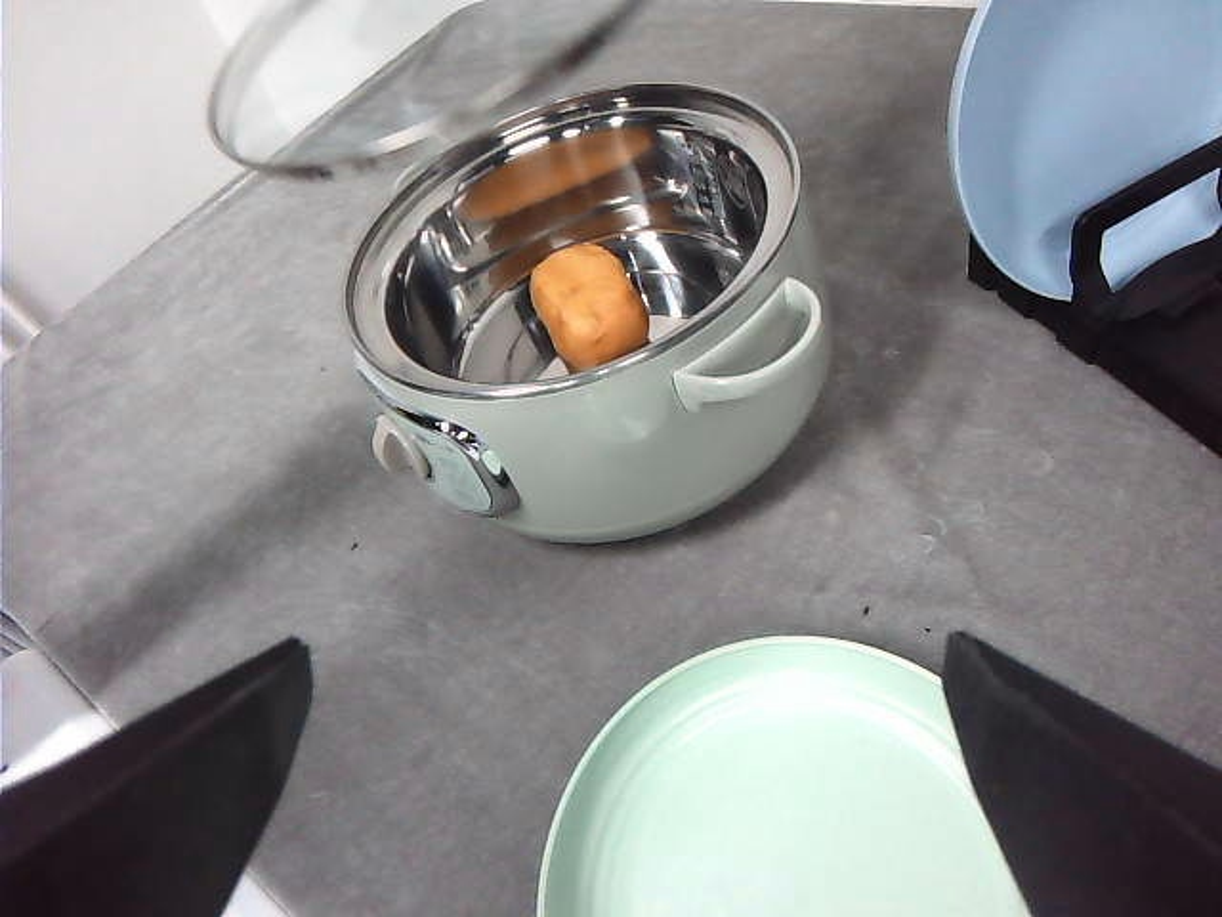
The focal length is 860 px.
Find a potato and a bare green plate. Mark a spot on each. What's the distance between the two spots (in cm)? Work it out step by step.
Potato: at (589, 304), depth: about 45.2 cm
Bare green plate: at (783, 791), depth: about 36.1 cm
Difference in the image plane: about 23.5 cm
Depth difference = 45.2 - 36.1 = 9.1 cm
Straight-line distance = sqrt(difference in the image plane^2 + depth difference^2) = sqrt(23.5^2 + 9.1^2) = 25.2 cm
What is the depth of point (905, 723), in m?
0.361
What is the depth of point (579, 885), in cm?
35.4
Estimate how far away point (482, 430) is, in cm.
38.5
